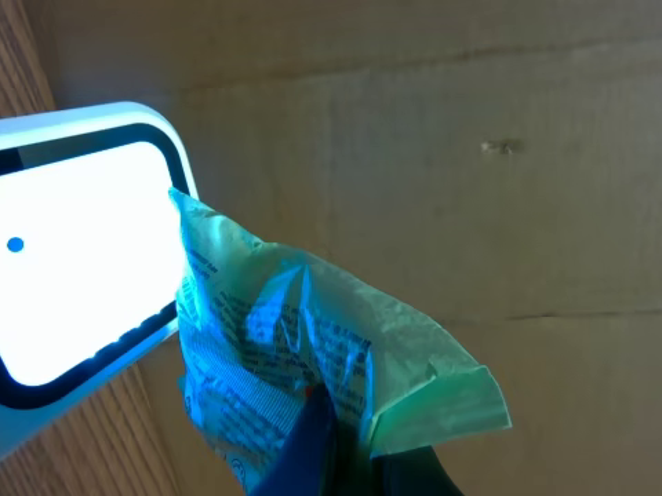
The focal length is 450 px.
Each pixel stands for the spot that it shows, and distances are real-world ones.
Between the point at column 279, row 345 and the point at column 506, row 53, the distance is 184 millimetres.
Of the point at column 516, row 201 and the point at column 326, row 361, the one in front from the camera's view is the point at column 326, row 361.
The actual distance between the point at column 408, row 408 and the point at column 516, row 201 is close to 180 millimetres.
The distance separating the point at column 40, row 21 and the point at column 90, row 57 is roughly 25 millimetres.
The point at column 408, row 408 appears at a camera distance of 75 millimetres.
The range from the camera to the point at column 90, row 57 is 239 millimetres.
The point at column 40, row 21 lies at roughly 230 millimetres from the camera.
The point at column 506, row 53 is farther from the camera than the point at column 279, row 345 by 110 millimetres.
